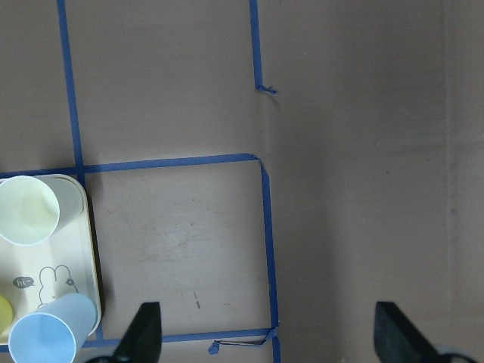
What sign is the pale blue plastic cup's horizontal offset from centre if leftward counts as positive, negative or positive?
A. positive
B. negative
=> A
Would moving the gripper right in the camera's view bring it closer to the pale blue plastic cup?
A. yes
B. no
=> B
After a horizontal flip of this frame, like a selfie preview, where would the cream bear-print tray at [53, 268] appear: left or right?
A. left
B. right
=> B
